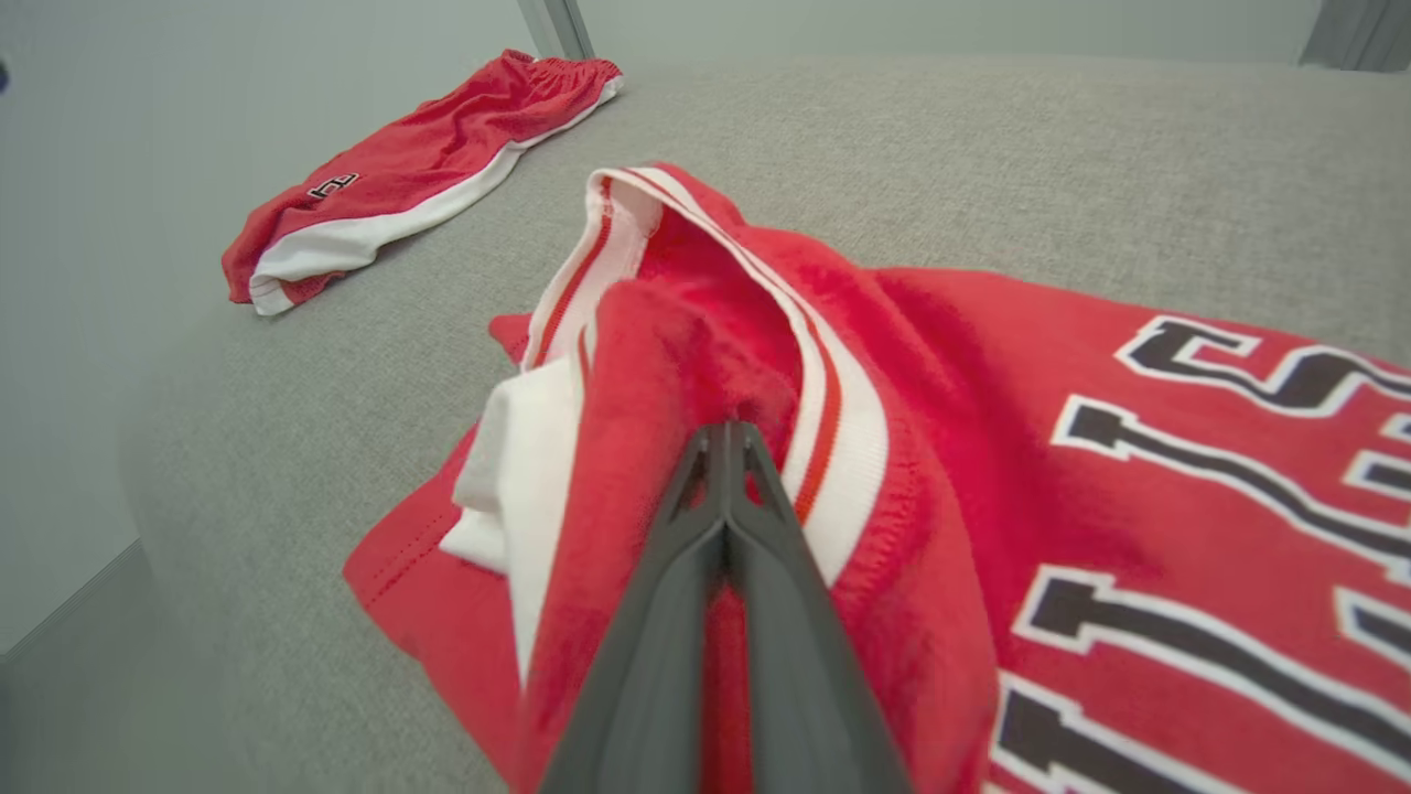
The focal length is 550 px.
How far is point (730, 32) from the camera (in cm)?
79.2
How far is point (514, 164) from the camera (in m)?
0.342
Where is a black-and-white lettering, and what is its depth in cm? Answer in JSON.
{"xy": [1320, 373], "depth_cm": 10.0}
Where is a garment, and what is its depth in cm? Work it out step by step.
Position in the image: (433, 161)
Edges: (230, 288), (597, 59)
Size in pixels = sqrt((597 - 230)**2 + (288 - 59)**2) = 433 px
Actual size ~ 27.9 cm
Distance = focal length * actual size / size in pixels = 550 * 27.9 / 433 = 35.4 cm
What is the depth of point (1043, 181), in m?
0.196
